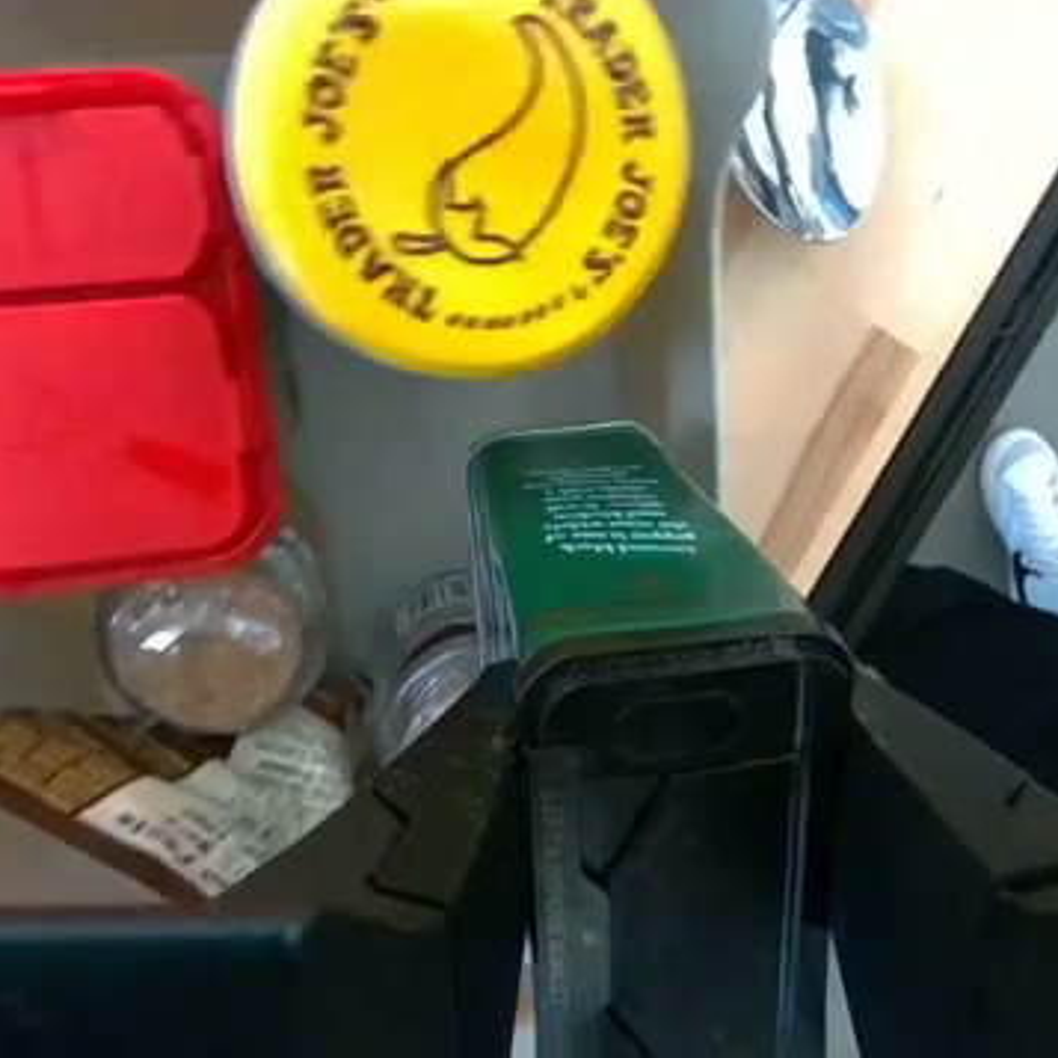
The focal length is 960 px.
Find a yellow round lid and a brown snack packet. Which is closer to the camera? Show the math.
Yellow round lid: at (475, 173), depth ~ 10.2 cm
Brown snack packet: at (102, 789), depth ~ 14.0 cm
Comparison: 10.2 < 14.0
Answer: yellow round lid
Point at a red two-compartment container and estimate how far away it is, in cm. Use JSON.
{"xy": [45, 318], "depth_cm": 11.9}
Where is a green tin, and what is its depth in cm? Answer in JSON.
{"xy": [623, 570], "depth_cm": 10.3}
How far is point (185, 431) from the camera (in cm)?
12.8
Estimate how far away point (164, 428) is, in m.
0.127
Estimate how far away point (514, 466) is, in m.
0.132
